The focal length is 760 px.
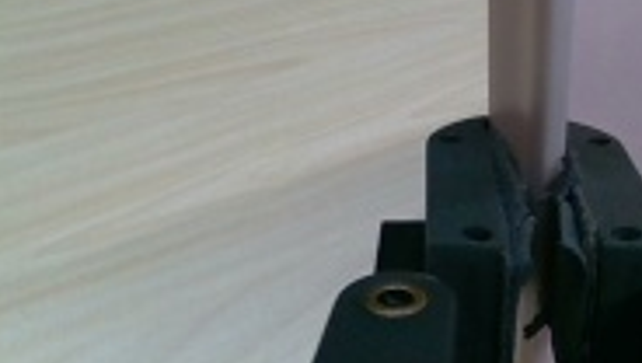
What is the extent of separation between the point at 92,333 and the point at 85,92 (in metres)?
0.126

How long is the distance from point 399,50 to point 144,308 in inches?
7.28

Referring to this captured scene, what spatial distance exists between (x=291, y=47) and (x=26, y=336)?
0.185 meters

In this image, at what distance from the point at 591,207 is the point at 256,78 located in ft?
1.047

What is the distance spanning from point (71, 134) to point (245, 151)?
7.9cm

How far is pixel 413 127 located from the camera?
0.376 meters

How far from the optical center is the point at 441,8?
0.424m

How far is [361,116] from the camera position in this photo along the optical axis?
379 mm

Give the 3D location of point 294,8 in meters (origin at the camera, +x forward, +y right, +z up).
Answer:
(0.422, -0.013, 0.095)

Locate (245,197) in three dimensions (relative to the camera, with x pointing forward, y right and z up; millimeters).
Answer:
(352, -32, -7)

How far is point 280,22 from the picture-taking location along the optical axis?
416 mm

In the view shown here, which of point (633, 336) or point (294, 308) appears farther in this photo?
point (294, 308)

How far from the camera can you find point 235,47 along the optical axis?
40.5cm

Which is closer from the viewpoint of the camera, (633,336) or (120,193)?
(633,336)

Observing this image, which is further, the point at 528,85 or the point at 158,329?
the point at 158,329

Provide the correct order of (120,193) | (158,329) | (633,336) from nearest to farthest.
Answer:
(633,336), (158,329), (120,193)

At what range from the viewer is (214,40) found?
408 millimetres

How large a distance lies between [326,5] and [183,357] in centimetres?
21.0

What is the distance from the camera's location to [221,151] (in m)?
0.367

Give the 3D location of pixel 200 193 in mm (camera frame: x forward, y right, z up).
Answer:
(353, -52, -5)

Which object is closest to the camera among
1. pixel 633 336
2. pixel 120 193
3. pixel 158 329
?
pixel 633 336

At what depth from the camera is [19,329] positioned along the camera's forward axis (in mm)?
318

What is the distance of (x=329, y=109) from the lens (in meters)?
0.381
